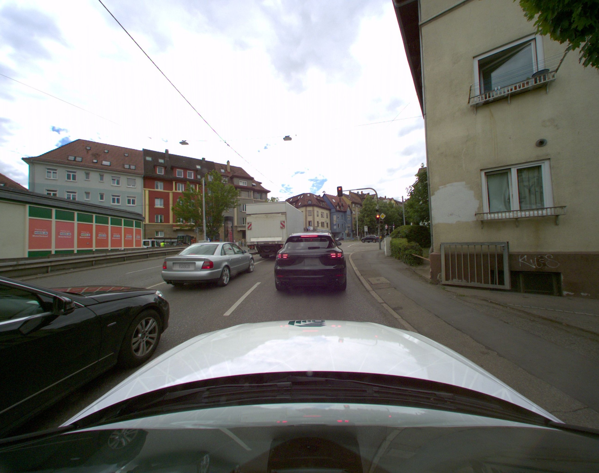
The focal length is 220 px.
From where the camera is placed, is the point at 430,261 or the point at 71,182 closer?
the point at 430,261

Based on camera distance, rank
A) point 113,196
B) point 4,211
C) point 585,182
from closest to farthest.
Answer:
point 585,182 < point 4,211 < point 113,196

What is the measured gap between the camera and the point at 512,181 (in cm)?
546

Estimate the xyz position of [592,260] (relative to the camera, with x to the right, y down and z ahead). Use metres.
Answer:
(5.98, 0.52, 4.64)

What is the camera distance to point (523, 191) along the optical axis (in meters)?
5.41

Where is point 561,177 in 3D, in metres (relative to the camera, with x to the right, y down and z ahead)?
(5.71, -1.26, 4.97)

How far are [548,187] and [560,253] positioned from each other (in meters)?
1.48

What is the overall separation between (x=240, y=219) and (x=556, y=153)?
173ft

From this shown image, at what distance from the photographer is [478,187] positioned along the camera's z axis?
5799 mm

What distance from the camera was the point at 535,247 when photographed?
519 cm

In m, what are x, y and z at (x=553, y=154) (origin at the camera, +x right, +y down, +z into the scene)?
(5.63, -1.79, 5.04)

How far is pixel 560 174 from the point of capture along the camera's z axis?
4.98m

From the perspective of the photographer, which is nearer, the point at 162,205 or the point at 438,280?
the point at 438,280

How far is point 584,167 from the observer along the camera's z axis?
4791mm

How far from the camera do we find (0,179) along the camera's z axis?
4016 cm

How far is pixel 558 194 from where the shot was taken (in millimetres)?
4990

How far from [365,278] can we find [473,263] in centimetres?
288

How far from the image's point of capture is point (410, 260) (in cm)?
857

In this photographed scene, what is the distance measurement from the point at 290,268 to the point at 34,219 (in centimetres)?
1431

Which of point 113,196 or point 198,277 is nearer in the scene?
point 198,277

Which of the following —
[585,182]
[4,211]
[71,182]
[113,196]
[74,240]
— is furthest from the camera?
[113,196]

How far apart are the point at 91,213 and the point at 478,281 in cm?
2007

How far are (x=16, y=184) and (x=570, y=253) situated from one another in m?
68.8
